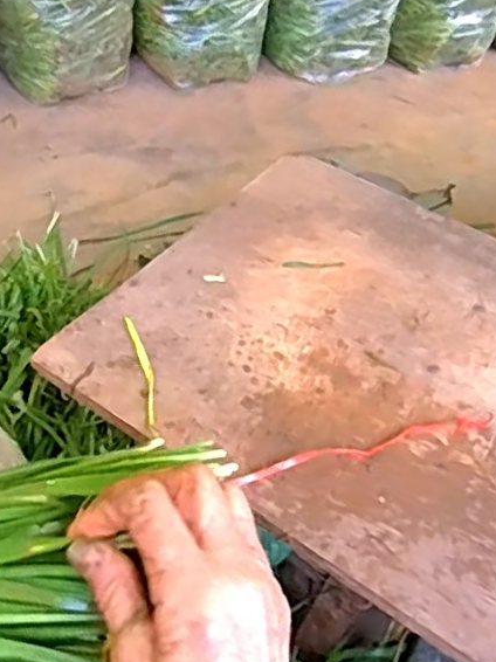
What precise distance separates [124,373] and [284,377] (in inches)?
4.93

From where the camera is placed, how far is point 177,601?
0.910 feet

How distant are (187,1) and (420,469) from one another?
123.7 cm

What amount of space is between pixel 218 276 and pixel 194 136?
2.982 ft

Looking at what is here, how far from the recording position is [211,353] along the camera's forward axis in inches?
22.26

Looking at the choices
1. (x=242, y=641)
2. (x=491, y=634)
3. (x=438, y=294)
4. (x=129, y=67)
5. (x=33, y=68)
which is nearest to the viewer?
(x=242, y=641)

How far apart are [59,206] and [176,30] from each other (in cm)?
52.8

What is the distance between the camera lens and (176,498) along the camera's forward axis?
0.314 metres

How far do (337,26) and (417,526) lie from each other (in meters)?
1.369

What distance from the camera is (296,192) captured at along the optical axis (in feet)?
2.421

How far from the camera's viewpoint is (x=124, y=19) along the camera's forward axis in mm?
1408

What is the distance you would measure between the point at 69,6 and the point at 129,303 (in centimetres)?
96.1

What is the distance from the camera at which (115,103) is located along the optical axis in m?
1.495

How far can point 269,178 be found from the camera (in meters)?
0.752

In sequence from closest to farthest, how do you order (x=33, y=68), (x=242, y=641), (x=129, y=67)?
(x=242, y=641)
(x=33, y=68)
(x=129, y=67)

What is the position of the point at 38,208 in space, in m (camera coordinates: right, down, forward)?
(-0.372, -0.216, 1.207)

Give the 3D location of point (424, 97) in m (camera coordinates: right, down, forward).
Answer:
(0.432, -0.574, 1.713)

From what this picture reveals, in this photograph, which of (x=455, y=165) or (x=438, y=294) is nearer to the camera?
(x=438, y=294)

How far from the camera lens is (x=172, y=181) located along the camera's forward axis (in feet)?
4.345

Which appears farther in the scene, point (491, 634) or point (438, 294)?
point (438, 294)

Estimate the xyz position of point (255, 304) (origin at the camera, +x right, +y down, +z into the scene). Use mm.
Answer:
(6, -24, 612)

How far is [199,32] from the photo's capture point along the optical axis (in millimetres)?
1473

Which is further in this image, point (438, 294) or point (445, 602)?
point (438, 294)
